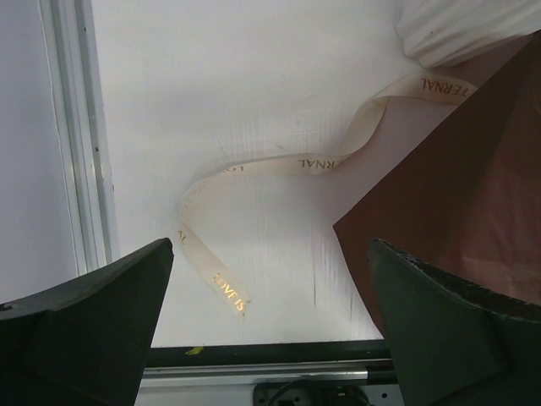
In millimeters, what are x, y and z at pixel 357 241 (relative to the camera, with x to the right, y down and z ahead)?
(87, 34, 339)

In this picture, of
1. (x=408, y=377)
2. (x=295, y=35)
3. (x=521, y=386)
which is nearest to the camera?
(x=521, y=386)

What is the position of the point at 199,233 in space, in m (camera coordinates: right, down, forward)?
(-0.076, 0.027, 0.345)

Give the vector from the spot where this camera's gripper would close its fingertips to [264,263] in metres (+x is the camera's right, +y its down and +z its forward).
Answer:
(-0.006, 0.041, 0.203)

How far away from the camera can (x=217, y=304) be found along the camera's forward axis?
360 mm

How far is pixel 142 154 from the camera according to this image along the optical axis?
33.3cm

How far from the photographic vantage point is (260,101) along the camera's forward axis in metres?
0.323

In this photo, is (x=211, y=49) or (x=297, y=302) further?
(x=297, y=302)

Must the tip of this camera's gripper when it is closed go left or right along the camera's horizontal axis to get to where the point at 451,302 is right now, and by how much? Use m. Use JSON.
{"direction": "right", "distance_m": 0.045}

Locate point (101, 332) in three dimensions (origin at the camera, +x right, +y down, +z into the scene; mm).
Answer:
(-46, 34, 89)

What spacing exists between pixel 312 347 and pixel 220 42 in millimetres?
337

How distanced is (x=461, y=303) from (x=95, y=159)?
36.9cm

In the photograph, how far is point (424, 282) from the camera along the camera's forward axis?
94 mm

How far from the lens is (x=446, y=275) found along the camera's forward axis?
0.328 feet

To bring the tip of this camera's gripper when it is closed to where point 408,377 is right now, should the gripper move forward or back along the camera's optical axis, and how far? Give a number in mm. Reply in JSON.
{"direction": "back", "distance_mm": 44}

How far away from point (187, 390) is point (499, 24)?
448 mm

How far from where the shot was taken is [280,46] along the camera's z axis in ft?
1.029

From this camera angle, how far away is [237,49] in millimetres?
314

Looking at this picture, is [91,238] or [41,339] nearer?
[41,339]

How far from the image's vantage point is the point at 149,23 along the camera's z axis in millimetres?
309

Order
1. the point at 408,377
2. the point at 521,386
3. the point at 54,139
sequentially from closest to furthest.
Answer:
1. the point at 521,386
2. the point at 408,377
3. the point at 54,139

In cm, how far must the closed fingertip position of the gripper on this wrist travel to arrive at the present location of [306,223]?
19.9

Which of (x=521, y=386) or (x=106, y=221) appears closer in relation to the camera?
(x=521, y=386)

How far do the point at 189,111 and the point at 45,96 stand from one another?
0.165 m

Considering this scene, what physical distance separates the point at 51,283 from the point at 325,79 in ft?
1.257

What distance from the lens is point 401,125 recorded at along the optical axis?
0.327 meters

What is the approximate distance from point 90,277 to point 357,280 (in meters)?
0.295
